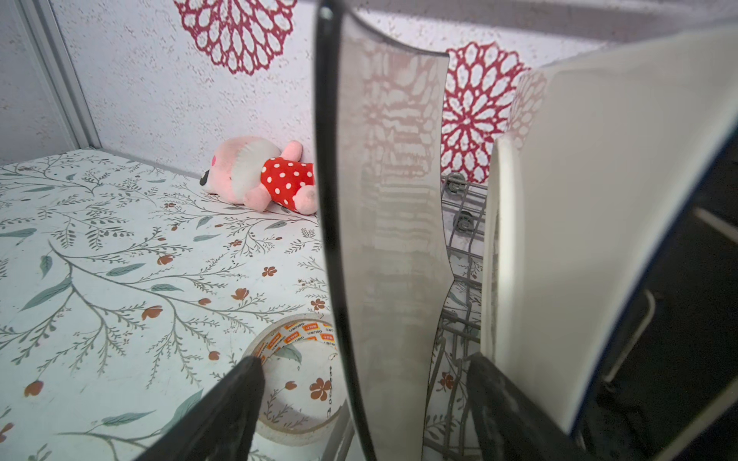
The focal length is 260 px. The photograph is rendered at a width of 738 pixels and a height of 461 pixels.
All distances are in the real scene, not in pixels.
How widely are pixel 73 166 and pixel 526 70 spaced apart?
2.347ft

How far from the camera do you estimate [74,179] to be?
408mm

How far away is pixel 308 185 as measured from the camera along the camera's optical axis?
1.273ft

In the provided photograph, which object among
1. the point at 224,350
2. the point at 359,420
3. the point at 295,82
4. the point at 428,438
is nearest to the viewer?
the point at 359,420

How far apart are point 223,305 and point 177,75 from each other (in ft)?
1.341

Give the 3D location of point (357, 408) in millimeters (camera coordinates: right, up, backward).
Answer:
(-3, -52, -77)

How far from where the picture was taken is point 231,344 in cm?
22.4

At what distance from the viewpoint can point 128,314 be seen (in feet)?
0.772

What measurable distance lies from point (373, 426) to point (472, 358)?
0.041m

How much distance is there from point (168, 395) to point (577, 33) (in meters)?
0.499

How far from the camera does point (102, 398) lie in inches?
7.13

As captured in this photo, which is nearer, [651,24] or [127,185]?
[651,24]

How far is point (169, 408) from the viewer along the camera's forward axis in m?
0.182

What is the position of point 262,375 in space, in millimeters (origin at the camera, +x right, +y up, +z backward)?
(-40, -55, -100)

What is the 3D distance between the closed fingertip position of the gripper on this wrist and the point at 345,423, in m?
0.111

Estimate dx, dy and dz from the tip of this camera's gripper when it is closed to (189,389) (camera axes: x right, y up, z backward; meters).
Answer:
(-0.131, -0.066, -0.098)

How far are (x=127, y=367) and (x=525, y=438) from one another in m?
0.268

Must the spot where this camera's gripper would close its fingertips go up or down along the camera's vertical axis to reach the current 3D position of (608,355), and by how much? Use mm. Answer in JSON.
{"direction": "up", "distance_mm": 23}

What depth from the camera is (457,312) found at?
11.25 inches

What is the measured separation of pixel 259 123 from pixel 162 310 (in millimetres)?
309

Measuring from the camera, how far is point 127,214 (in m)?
0.356

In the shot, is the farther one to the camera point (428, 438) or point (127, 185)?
point (127, 185)

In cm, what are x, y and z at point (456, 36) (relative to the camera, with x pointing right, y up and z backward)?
(11.1, 21.5, -31.5)

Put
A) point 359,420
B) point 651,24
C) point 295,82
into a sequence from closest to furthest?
point 359,420 < point 651,24 < point 295,82

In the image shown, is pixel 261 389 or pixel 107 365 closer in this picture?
pixel 261 389

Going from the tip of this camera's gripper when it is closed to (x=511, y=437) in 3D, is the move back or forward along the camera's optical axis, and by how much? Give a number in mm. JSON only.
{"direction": "back", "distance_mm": 24}

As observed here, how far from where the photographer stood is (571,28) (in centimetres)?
28.2
